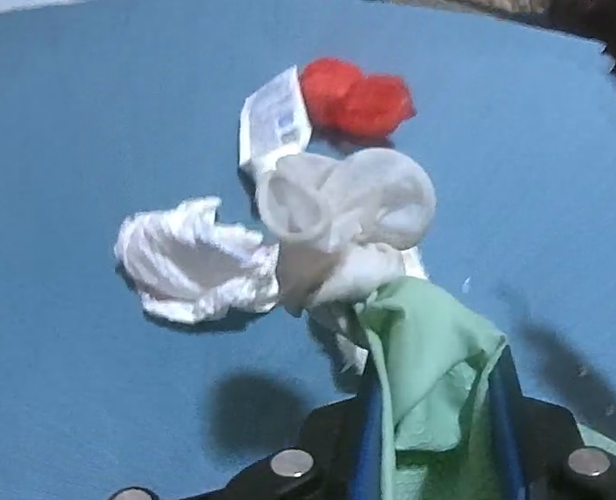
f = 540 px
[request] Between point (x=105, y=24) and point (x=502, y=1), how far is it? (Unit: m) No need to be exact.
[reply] 1.94 m.
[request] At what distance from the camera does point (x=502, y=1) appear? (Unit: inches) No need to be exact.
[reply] 76 in.
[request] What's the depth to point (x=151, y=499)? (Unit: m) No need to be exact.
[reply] 0.07 m.
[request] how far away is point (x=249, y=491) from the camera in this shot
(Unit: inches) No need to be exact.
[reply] 3 in.
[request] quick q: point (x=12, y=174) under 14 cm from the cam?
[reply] No.
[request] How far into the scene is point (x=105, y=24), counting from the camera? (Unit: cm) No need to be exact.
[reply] 48 cm.
